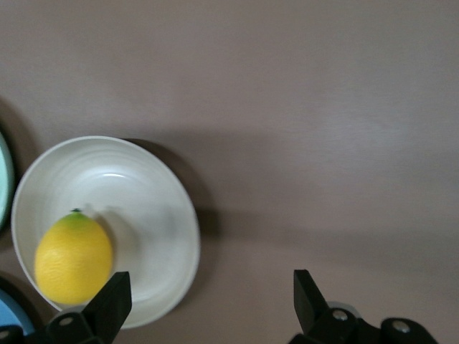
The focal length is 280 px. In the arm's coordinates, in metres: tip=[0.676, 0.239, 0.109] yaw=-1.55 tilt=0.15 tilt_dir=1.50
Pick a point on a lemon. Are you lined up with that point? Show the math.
Lemon: pixel (74, 258)
Going straight down, the gripper lands at: (237, 219)
Gap right in the picture ≈ -0.140 m
Gap up in the picture ≈ -0.023 m
Picture right, in the arm's axes = (cos(yaw), sin(yaw)) = (cos(-1.55), sin(-1.55)) = (0.021, -1.000)
Picture up, in the arm's axes = (-sin(yaw), cos(yaw)) = (1.000, 0.021)
Move = gap right × picture right + gap up × picture up = -0.140 × (0.021, -1.000) + (-0.023) × (1.000, 0.021) = (-0.026, 0.140) m
Target = tip + move = (0.676, 0.239) + (-0.026, 0.140) = (0.650, 0.379) m
Length of the move = √((-0.026)² + 0.140²) = 0.142 m
Lined up (within 0.02 m)? 0.142 ≥ 0.02, so no
